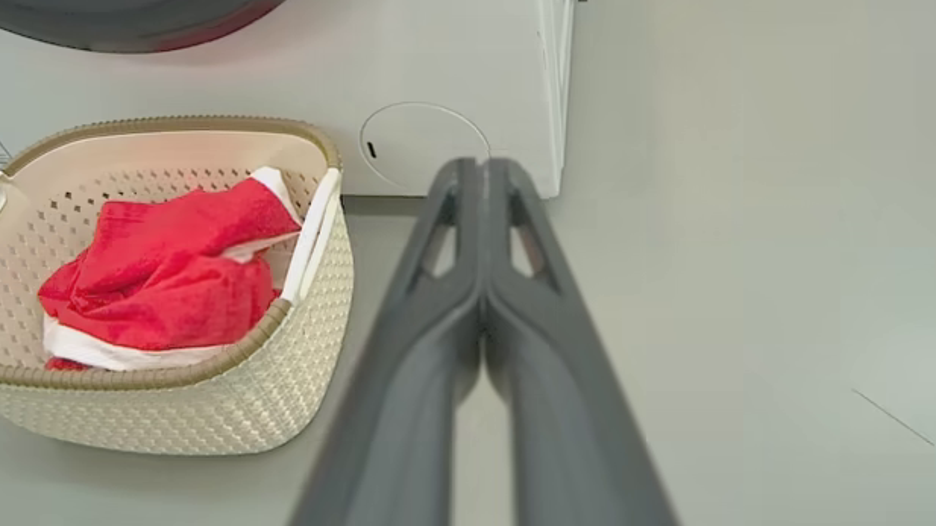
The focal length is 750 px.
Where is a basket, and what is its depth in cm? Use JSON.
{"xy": [219, 407], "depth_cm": 47.6}
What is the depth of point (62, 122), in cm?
65.8
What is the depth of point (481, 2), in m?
0.518
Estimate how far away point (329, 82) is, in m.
0.585
